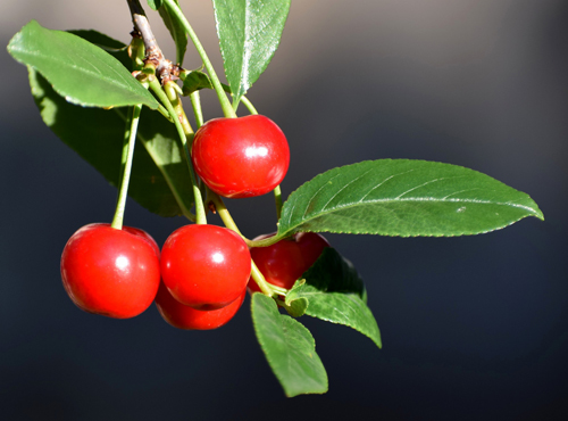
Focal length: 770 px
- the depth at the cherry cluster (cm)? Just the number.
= 15.6
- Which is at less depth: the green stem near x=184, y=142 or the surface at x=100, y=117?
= green stem near x=184, y=142
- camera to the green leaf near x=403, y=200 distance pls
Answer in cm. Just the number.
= 16.0
